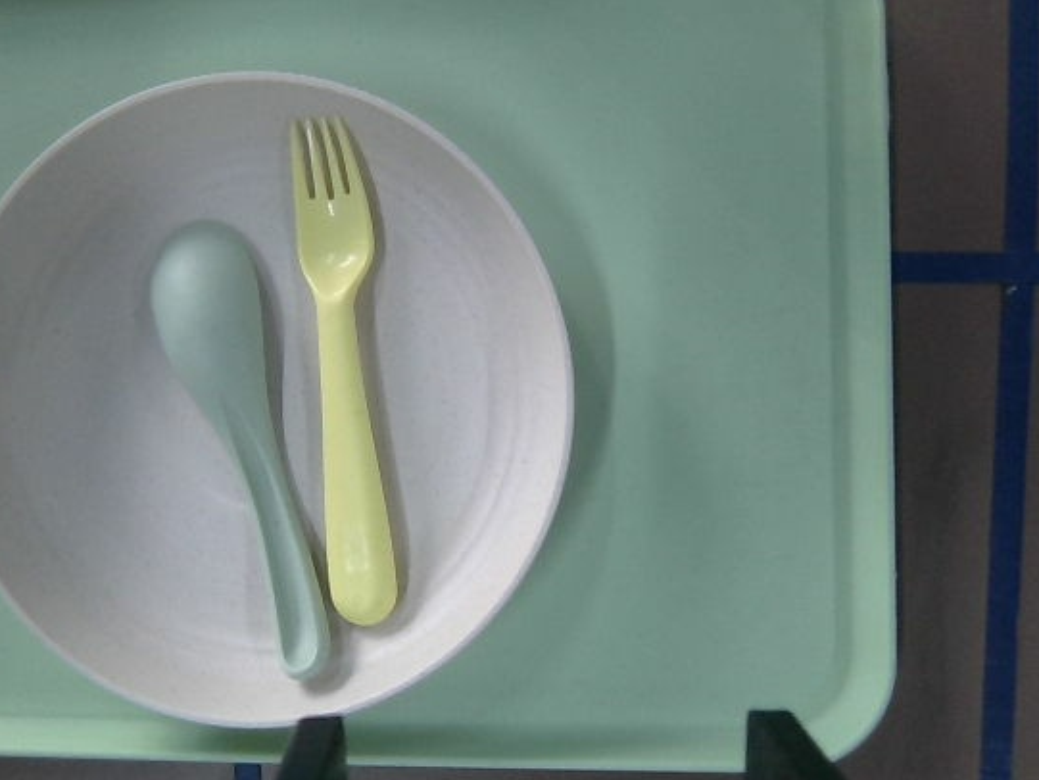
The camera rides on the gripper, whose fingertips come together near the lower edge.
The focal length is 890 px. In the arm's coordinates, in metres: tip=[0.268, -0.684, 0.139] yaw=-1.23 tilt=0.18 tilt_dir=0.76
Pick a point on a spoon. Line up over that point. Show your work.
Spoon: at (206, 283)
Going straight down, the gripper lands at: (547, 632)
Gap right in the picture ≈ -0.105 m
Gap up in the picture ≈ 0.114 m
Picture right, in the arm's axes = (cos(yaw), sin(yaw)) = (cos(-1.23), sin(-1.23)) = (0.334, -0.942)
Picture up, in the arm's axes = (-sin(yaw), cos(yaw)) = (0.942, 0.334)
Move = gap right * picture right + gap up * picture up = -0.105 * (0.334, -0.942) + 0.114 * (0.942, 0.334) = (0.072, 0.137) m
New position = tip + move = (0.268, -0.684) + (0.072, 0.137) = (0.340, -0.547) m
Distance to move = sqrt(0.072^2 + 0.137^2) = 0.155 m
Lined up before moving (within 0.02 m)? 0.155 >= 0.02, so no
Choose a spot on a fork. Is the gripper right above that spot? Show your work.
Fork: at (329, 189)
Going straight down, the gripper lands at: (547, 632)
Gap right in the picture ≈ -0.067 m
Gap up in the picture ≈ 0.145 m
Picture right, in the arm's axes = (cos(yaw), sin(yaw)) = (cos(-1.23), sin(-1.23)) = (0.334, -0.942)
Picture up, in the arm's axes = (-sin(yaw), cos(yaw)) = (0.942, 0.334)
Move = gap right * picture right + gap up * picture up = -0.067 * (0.334, -0.942) + 0.145 * (0.942, 0.334) = (0.114, 0.112) m
New position = tip + move = (0.268, -0.684) + (0.114, 0.112) = (0.382, -0.572) m
Distance to move = sqrt(0.114^2 + 0.112^2) = 0.160 m
Lined up (within 0.02 m)? 0.160 >= 0.02, so no
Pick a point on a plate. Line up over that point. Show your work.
Plate: at (98, 496)
Going straight down, the gripper lands at: (547, 632)
Gap right in the picture ≈ -0.149 m
Gap up in the picture ≈ 0.046 m
Picture right, in the arm's axes = (cos(yaw), sin(yaw)) = (cos(-1.23), sin(-1.23)) = (0.334, -0.942)
Picture up, in the arm's axes = (-sin(yaw), cos(yaw)) = (0.942, 0.334)
Move = gap right * picture right + gap up * picture up = -0.149 * (0.334, -0.942) + 0.046 * (0.942, 0.334) = (-0.006, 0.156) m
New position = tip + move = (0.268, -0.684) + (-0.006, 0.156) = (0.262, -0.528) m
Distance to move = sqrt((-0.006)^2 + 0.156^2) = 0.156 m
Lined up before moving (within 0.02 m)? 0.156 >= 0.02, so no
